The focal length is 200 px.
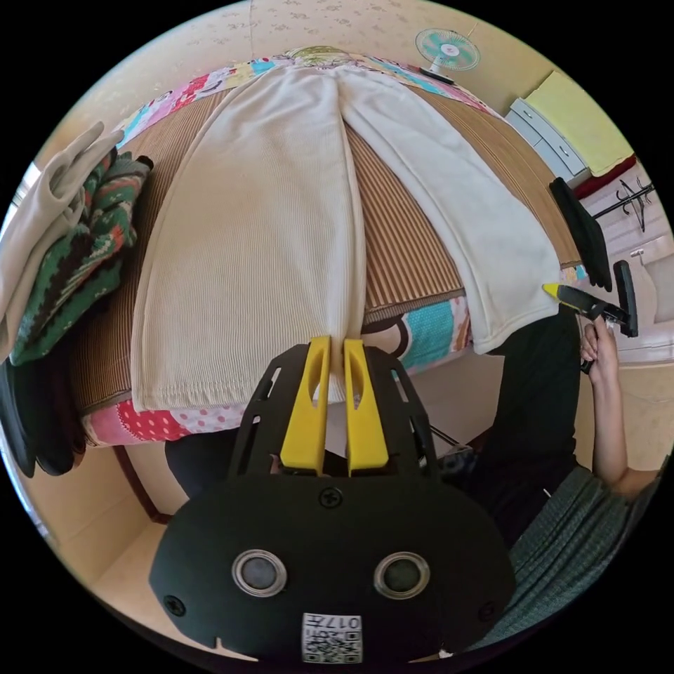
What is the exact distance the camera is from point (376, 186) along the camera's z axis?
0.720 feet

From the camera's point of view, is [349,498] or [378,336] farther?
[378,336]

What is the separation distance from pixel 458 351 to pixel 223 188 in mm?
392

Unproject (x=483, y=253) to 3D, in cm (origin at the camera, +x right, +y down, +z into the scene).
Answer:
(20.2, -12.6, 21.5)

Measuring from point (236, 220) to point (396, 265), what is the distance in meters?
0.194

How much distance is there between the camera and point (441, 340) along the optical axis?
0.226 m

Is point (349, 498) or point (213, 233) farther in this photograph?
point (213, 233)

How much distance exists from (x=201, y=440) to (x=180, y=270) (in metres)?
0.222

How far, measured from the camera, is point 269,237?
0.618 ft

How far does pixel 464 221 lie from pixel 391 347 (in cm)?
21.8

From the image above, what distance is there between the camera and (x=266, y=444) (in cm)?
6.5

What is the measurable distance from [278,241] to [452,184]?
0.292 meters

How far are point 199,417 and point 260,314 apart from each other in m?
0.141

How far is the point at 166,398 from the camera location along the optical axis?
0.537ft

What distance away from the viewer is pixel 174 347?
0.172 meters

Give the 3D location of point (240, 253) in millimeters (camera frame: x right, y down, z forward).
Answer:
(-104, -96, 183)

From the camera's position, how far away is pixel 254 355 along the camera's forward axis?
0.178 metres

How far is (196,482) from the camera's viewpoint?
207 mm

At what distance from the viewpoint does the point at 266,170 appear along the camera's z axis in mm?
196

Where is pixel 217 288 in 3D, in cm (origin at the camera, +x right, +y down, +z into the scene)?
(-12.7, -5.8, 18.2)
